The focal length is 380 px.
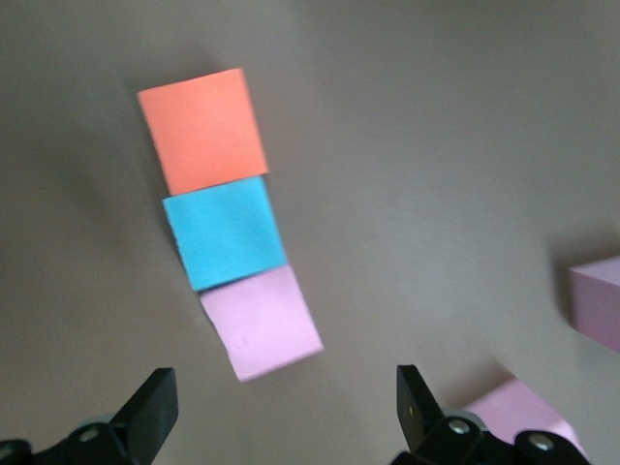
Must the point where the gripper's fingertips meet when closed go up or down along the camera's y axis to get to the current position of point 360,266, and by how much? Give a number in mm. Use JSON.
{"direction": "up", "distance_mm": 34}

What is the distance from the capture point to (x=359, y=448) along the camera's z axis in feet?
1.082

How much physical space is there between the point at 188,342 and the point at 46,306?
10.9cm

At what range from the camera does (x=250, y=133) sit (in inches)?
8.61

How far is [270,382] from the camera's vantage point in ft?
1.019

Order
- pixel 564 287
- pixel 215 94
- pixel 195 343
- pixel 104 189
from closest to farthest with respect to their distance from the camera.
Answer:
pixel 215 94
pixel 104 189
pixel 195 343
pixel 564 287

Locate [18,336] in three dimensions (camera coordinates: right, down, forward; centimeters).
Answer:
(-22.4, 7.9, 28.4)

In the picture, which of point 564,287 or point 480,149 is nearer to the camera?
point 480,149

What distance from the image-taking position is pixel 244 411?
31.3cm

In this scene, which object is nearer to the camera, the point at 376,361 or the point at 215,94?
the point at 215,94

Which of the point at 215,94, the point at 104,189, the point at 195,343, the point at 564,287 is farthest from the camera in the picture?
the point at 564,287

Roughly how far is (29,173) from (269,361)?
216 mm

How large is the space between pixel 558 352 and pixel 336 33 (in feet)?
1.072

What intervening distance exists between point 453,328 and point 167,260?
0.241 m

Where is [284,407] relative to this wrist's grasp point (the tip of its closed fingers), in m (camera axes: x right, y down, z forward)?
(-0.013, 0.087, 0.152)

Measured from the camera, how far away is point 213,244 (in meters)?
0.227

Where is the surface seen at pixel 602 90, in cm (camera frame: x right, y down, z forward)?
(22.7, -11.3, 29.1)

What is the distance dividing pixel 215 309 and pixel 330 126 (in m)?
0.154

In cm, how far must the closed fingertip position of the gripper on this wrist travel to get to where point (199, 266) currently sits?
9.5

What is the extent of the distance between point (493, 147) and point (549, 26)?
0.096 meters

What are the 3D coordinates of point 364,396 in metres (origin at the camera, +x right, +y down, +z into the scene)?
(0.045, 0.140, 0.321)

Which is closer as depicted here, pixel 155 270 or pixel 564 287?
pixel 155 270

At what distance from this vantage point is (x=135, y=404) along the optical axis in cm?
11.9

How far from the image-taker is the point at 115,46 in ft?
0.839

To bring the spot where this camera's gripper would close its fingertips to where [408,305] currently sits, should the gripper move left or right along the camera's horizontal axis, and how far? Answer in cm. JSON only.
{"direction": "right", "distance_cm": 9.0}

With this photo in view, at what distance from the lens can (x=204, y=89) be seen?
213mm

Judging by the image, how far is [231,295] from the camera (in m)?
0.233
